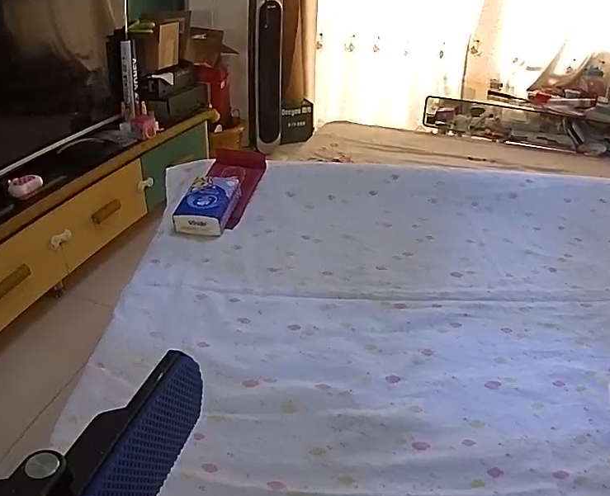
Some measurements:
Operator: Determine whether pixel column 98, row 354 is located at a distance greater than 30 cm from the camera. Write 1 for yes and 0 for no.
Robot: 1
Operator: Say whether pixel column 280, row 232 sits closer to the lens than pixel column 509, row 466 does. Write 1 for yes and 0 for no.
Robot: 0
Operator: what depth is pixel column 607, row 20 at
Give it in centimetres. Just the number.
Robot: 230
